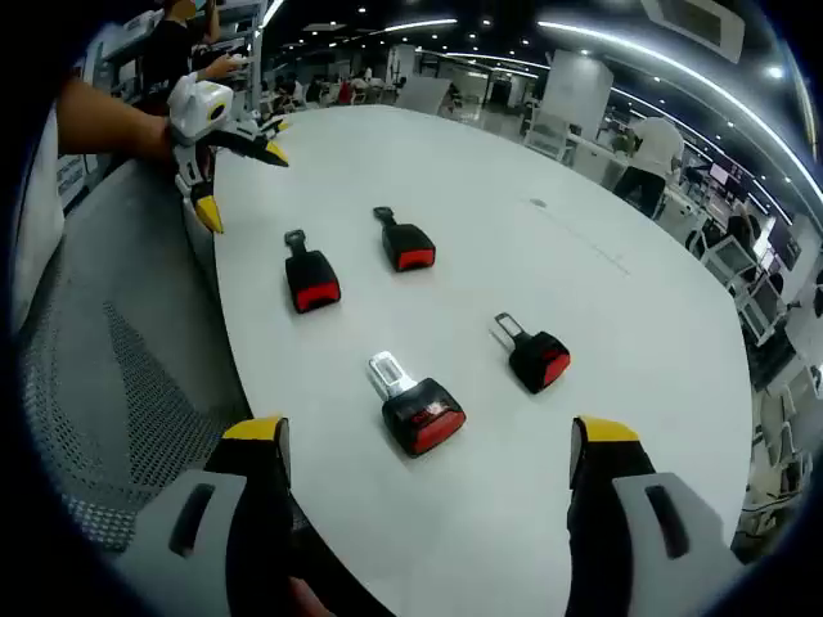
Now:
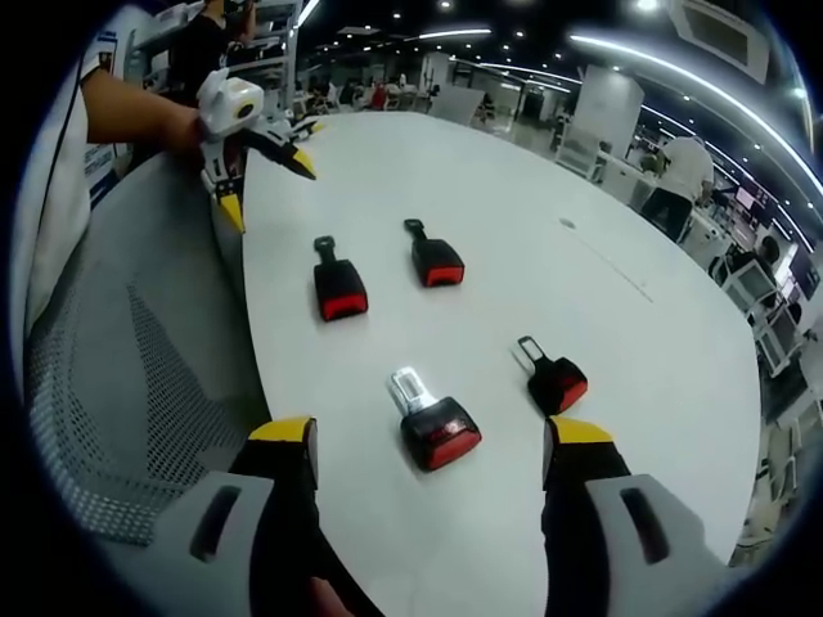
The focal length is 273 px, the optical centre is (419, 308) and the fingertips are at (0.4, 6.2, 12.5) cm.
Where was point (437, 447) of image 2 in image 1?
[421, 429]
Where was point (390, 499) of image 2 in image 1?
[378, 488]
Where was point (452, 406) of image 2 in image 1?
[432, 387]
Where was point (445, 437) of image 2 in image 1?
[428, 419]
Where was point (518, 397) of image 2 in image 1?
[500, 374]
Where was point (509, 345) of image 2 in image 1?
[487, 322]
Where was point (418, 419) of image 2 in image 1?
[399, 403]
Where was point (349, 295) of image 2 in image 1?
[321, 285]
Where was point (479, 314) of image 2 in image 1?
[453, 294]
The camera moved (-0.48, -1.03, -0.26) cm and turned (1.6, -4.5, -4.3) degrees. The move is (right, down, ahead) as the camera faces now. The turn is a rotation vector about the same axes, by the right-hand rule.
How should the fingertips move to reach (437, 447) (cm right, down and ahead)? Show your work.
Same point in image 1: (421, 429)
Lens distortion: small
With the camera's turn undone = (421, 429) rotated by (-1.6, 4.5, 4.3) degrees = (433, 439)
Disparity in y = 439 - 447 = -8 px, too small to triangulate
Depth by eye ≈ 18.5 cm
Right of the camera ≈ 1.3 cm
Down from the camera ≈ 10.4 cm
Offset = (right, down, depth) - fingertips = (1.3, 10.4, 18.5) - (0.4, 6.2, 12.5) = (0.9, 4.2, 6.0) cm
If I closed now, would that point be between the fingertips? no
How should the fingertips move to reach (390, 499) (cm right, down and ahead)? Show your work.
Same point in image 1: (378, 488)
Lens distortion: too large to triangulate
Depth by eye ≈ 17.3 cm
Right of the camera ≈ -2.3 cm
Down from the camera ≈ 14.8 cm
Offset = (right, down, depth) - fingertips = (-2.3, 14.8, 17.3) - (0.4, 6.2, 12.5) = (-2.7, 8.6, 4.8) cm
If I closed now, would that point be between the fingertips? no
